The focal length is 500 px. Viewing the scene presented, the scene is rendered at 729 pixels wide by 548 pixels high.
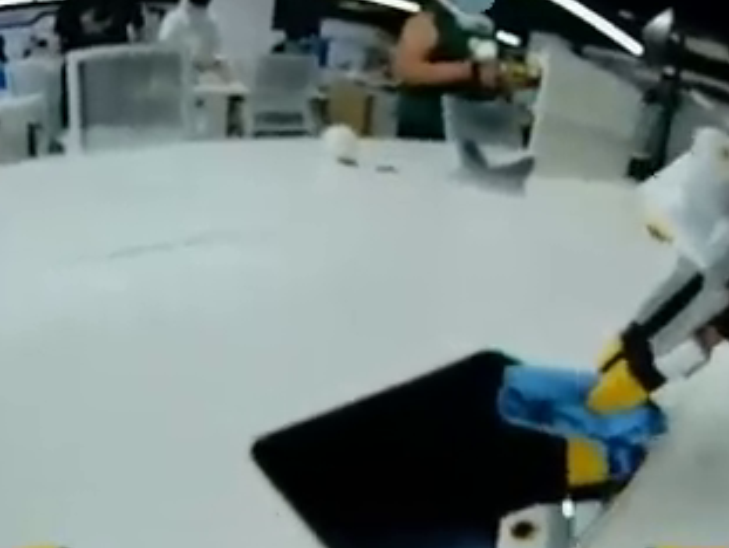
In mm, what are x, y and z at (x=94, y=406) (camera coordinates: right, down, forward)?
(-168, 79, 270)

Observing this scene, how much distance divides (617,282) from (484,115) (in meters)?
1.24

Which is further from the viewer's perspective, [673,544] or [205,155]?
[205,155]

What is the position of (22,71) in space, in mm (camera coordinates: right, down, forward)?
(-2873, -1862, 3291)

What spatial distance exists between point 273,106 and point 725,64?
4.99 m

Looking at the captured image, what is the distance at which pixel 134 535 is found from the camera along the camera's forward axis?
0.19 metres

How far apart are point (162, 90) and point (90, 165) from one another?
2.992 feet

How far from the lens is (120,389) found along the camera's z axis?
288 millimetres

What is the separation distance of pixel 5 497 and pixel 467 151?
1.10 m

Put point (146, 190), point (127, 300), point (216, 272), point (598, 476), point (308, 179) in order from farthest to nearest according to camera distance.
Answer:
point (308, 179), point (146, 190), point (216, 272), point (127, 300), point (598, 476)

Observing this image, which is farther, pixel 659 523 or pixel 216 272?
pixel 216 272

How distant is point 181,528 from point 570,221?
0.88 metres

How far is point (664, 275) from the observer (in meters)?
0.71

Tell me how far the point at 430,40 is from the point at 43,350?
1699 millimetres

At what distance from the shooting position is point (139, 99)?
158.2 centimetres

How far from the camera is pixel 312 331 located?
0.39 meters

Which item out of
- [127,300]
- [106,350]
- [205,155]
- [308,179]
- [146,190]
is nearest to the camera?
[106,350]

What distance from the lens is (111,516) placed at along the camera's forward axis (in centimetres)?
20.0

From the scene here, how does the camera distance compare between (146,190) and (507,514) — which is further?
(146,190)

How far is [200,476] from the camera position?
23.6cm

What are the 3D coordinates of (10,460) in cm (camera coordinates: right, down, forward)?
(-20.0, 9.9, 21.4)

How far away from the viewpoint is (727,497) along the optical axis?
10.32 inches

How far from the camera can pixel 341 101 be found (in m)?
4.28
